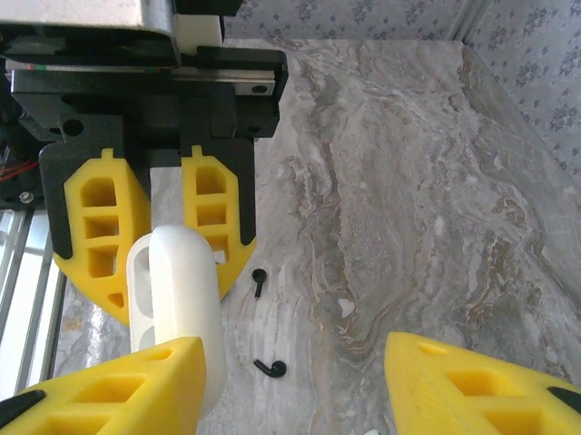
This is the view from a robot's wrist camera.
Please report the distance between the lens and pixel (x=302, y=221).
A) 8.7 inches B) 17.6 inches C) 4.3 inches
B
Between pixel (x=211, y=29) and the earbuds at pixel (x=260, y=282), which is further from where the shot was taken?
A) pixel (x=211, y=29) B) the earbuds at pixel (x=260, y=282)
B
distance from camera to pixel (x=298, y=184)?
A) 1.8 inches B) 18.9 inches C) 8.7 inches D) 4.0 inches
B
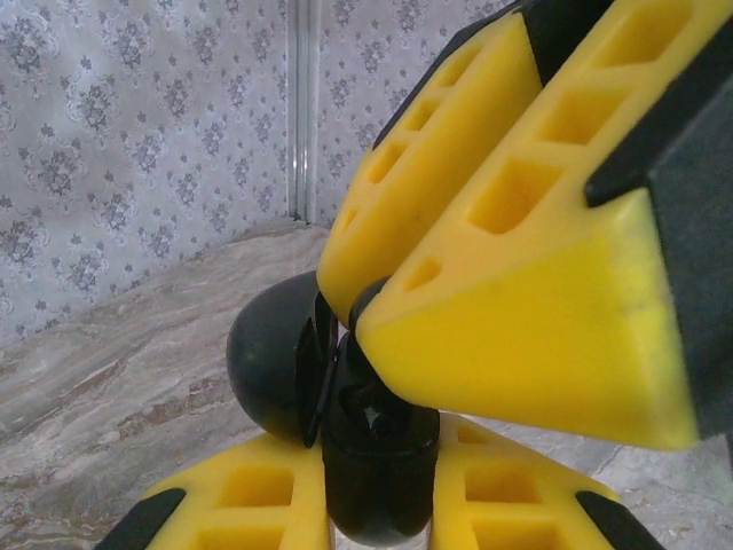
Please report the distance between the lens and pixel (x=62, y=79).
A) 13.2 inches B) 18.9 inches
B
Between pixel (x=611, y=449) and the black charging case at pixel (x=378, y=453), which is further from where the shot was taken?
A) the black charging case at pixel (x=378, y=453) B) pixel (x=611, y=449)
B
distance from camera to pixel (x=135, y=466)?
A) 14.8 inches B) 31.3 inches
A
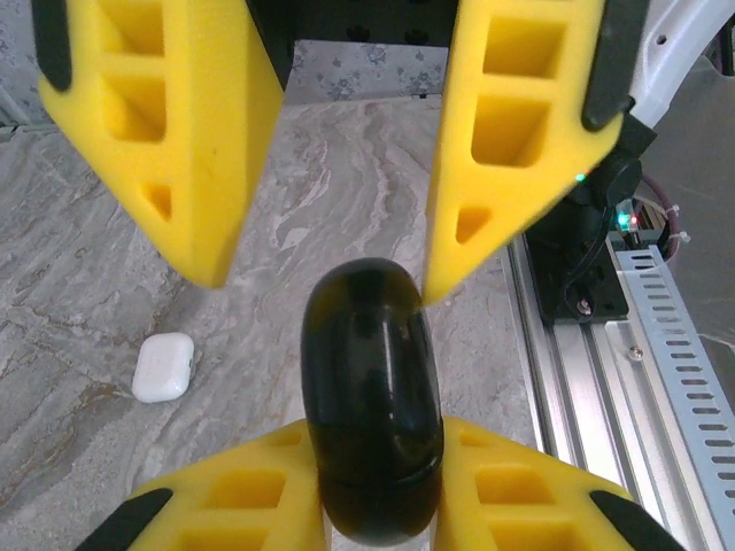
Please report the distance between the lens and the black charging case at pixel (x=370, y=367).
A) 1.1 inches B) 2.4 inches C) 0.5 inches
B
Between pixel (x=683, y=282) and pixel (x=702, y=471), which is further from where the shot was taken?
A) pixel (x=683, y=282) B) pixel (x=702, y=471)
A
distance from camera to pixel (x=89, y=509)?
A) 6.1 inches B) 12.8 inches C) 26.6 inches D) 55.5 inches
B
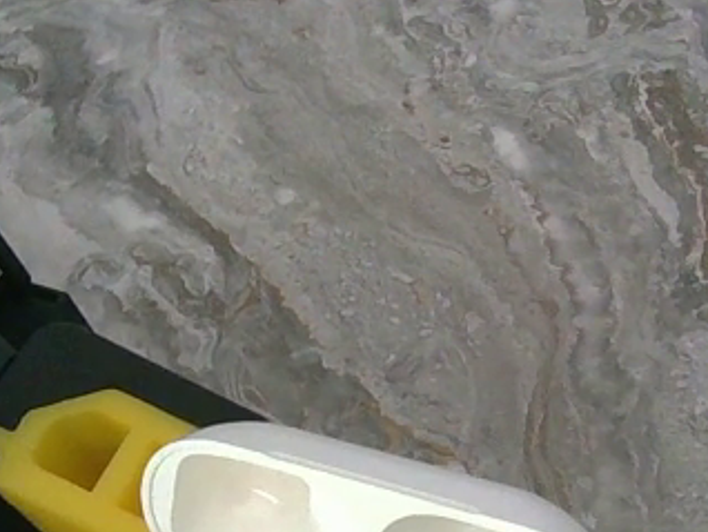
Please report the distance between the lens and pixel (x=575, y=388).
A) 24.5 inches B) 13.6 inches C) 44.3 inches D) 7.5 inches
B
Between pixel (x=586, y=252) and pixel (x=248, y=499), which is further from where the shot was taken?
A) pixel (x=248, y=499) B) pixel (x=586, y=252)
B
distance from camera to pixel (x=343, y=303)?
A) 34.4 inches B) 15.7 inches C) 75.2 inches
B
